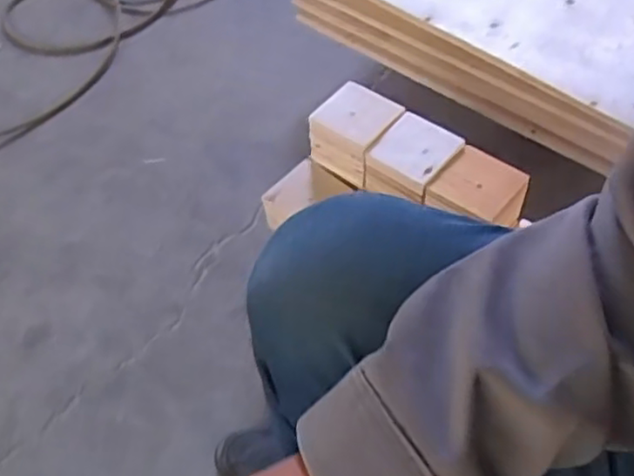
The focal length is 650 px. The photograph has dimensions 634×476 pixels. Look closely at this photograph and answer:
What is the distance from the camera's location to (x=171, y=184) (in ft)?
3.618

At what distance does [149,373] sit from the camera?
91.7cm

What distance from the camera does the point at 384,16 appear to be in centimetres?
104.6

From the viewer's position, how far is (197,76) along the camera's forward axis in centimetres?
125.9

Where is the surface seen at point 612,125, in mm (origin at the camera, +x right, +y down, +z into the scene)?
(407, -154, 885)

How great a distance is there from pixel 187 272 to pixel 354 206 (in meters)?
0.617

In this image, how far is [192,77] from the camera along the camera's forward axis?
49.41 inches

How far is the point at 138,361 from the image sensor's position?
930 millimetres

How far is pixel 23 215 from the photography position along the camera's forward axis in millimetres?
1091

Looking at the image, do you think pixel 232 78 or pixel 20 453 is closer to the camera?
pixel 20 453

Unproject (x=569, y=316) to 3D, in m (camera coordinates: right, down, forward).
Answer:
(0.130, 0.040, 0.333)

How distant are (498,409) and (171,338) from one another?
696 mm

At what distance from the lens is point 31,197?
1.116 m

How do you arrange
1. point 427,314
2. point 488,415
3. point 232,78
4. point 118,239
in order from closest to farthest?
1. point 488,415
2. point 427,314
3. point 118,239
4. point 232,78

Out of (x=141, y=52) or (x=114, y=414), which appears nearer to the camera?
(x=114, y=414)

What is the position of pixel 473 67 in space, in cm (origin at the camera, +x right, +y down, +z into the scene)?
(23.7, -25.8, 98.1)

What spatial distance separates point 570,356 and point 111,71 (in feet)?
3.732

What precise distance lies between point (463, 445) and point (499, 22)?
2.731 ft

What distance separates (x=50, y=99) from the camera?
1.211 m

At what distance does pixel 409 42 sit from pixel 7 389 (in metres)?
0.788

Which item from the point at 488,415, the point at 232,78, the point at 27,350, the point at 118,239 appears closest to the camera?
the point at 488,415

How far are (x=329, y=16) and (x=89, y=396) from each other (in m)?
0.715

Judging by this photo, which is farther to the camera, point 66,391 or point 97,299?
point 97,299
